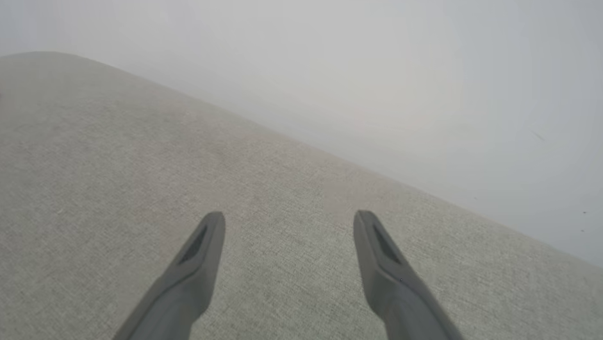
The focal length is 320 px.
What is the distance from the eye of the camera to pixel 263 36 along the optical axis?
458 mm

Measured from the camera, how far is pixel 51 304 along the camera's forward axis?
168mm

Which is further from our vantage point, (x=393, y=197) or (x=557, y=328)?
(x=393, y=197)

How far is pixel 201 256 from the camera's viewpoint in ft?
0.284

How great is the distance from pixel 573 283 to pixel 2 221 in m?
0.406

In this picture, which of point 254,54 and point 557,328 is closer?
point 557,328

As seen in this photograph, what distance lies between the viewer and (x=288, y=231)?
0.743 feet

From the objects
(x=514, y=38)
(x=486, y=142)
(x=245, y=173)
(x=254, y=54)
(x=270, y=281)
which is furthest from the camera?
(x=254, y=54)

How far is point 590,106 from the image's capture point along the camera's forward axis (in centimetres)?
32.3

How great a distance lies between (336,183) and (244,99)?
1.077ft

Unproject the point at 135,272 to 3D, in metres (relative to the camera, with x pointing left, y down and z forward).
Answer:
(0.100, 0.063, 0.187)

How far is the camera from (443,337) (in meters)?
0.064

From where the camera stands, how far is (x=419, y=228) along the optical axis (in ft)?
0.816

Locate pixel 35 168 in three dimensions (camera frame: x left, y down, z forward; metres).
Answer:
(0.220, -0.001, 0.246)

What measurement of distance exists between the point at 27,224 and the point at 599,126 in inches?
20.14

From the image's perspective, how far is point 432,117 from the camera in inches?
16.05

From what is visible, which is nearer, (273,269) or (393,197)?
(273,269)

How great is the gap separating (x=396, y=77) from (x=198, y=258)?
373 millimetres

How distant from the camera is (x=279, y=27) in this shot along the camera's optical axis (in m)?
0.435

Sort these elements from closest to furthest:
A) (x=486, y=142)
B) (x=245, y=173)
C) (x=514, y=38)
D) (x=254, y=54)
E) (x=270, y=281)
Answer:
1. (x=270, y=281)
2. (x=245, y=173)
3. (x=514, y=38)
4. (x=486, y=142)
5. (x=254, y=54)

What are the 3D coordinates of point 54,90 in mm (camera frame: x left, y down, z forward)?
(292, -95, 353)

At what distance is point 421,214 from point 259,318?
0.508ft

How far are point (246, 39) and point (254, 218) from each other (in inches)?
13.37
